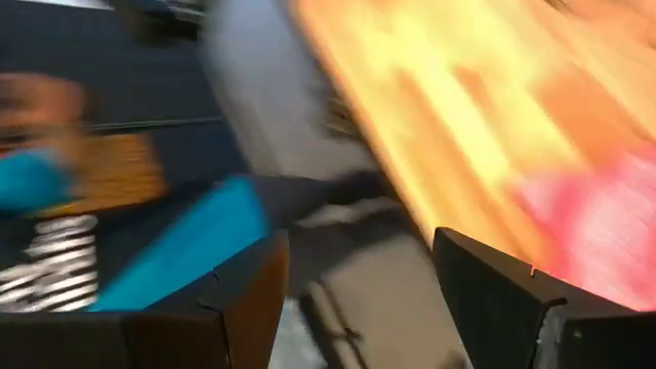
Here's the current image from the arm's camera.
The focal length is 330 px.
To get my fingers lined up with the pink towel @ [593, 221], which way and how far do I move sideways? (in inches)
8.5 inches to the right
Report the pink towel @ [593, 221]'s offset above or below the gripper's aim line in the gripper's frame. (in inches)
3.0 inches down
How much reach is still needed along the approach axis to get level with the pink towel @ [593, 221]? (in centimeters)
About 16.2 centimeters
